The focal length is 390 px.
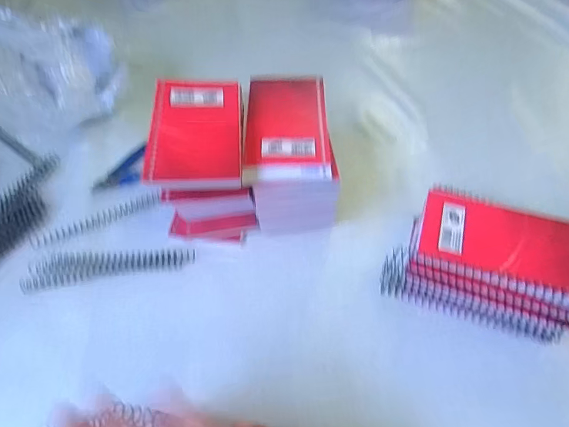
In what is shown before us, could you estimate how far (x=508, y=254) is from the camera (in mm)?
327

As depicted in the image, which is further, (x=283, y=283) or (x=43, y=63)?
(x=43, y=63)

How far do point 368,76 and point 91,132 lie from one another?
0.431 m

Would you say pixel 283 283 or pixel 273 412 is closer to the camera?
pixel 273 412

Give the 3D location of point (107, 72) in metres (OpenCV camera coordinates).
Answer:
(-0.237, -0.188, 0.511)

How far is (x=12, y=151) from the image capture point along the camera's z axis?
1.602 feet

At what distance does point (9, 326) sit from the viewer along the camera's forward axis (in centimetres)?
36.0

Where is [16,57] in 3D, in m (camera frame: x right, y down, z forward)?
(-0.325, -0.189, 0.460)

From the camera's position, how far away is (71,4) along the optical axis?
2.409 ft

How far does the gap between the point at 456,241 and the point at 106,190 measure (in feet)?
1.259

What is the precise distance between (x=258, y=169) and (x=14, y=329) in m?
0.276

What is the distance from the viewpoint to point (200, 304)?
377 millimetres

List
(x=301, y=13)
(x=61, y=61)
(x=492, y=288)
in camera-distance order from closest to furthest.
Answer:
(x=492, y=288) < (x=61, y=61) < (x=301, y=13)

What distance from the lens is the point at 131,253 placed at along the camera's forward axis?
410 millimetres

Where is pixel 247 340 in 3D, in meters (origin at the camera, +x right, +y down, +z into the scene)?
(-0.035, 0.118, 0.360)

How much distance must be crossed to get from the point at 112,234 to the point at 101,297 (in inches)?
3.03

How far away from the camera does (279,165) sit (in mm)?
353

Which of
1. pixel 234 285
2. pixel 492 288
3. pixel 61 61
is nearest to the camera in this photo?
pixel 492 288

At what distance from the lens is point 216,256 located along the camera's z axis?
40.8 cm

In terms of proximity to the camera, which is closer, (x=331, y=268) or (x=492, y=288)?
(x=492, y=288)

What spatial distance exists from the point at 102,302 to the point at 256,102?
0.254 metres

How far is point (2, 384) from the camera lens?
1.082 feet

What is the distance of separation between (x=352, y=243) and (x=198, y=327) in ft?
0.589
